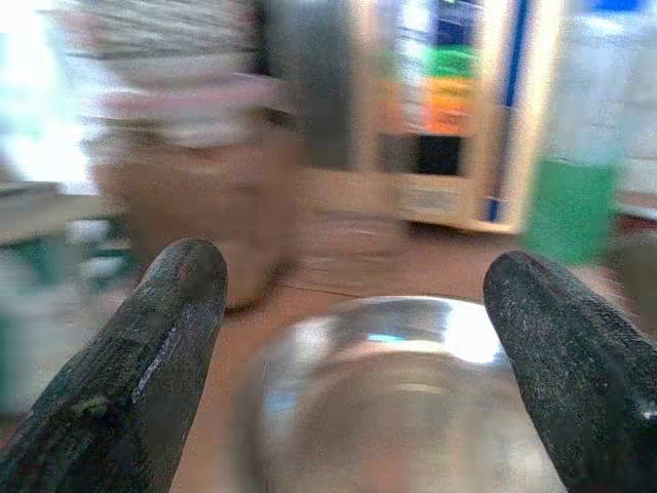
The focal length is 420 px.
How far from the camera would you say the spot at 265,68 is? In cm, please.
Maybe 25.1 cm.
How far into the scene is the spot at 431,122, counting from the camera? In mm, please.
It's roughly 303 mm from the lens.
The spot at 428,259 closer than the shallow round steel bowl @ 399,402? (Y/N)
N.
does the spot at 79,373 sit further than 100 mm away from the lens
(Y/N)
N.
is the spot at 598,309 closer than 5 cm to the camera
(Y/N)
N.
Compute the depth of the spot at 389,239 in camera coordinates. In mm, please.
Maybe 320 mm.
